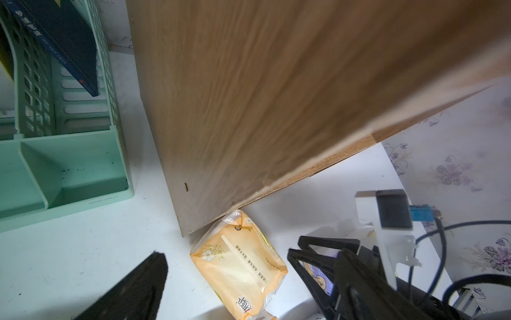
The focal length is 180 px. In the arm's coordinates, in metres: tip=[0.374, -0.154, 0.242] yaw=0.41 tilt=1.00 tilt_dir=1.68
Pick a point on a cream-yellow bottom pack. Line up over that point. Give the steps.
Cream-yellow bottom pack: at (242, 267)
Spot straight below the gripper: (197, 256)
Error right in the picture ≈ 0.065 m
Error up in the picture ≈ -0.014 m
Picture right, in the arm's axes = (cos(yaw), sin(yaw)) = (cos(0.41), sin(0.41)) = (0.917, 0.399)
Picture up, in the arm's axes = (-sin(yaw), cos(yaw)) = (-0.399, 0.917)
Move = error right · picture right + error up · picture up = 0.065 · (0.917, 0.399) + (-0.014) · (-0.399, 0.917) = (0.065, 0.013) m
New position = tip + move = (0.374, -0.154) + (0.065, 0.013) = (0.439, -0.141) m
Distance to move = √(0.065² + 0.013²) = 0.066 m
Lined up before moving (within 0.02 m)? 0.066 ≥ 0.02, so no
